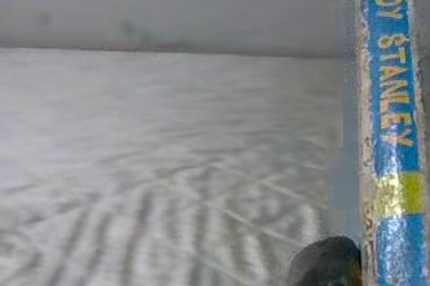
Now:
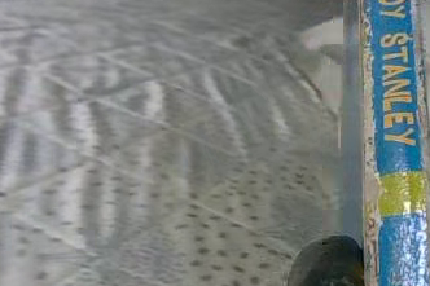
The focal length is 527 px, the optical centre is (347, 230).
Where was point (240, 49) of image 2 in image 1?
hidden
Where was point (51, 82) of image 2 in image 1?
[225, 218]
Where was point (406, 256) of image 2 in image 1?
moved
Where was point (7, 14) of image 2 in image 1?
[188, 154]
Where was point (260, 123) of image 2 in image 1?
hidden
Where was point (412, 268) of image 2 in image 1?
moved
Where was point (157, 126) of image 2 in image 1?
hidden
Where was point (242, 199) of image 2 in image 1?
out of view
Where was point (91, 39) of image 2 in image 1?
[253, 168]
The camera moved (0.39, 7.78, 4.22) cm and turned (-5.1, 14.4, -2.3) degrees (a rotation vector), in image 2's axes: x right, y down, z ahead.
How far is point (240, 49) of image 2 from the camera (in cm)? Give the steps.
In image 1: hidden, so can't triangulate
Estimated depth ≈ 78.2 cm
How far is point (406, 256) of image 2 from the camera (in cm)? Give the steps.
In image 1: it moved, so can't triangulate
Estimated depth ≈ 6.5 cm
